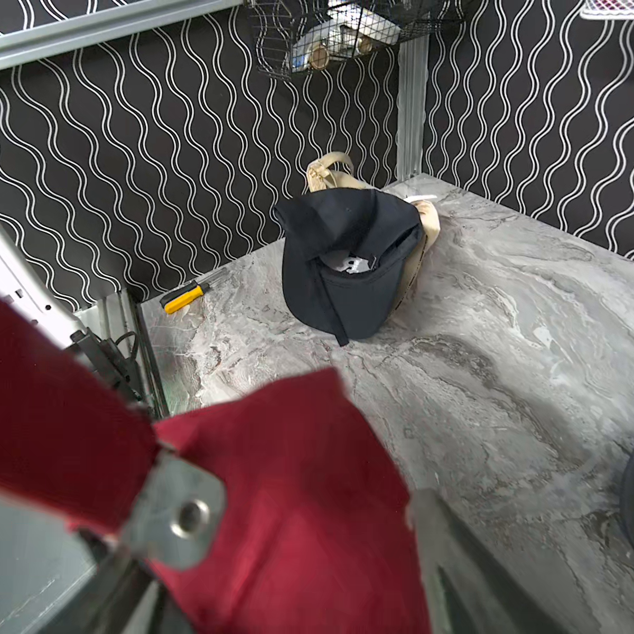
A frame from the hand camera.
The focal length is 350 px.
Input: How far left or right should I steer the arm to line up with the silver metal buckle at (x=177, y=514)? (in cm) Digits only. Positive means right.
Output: -2.8
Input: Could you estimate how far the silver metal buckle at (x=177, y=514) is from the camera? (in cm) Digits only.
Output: 8.0
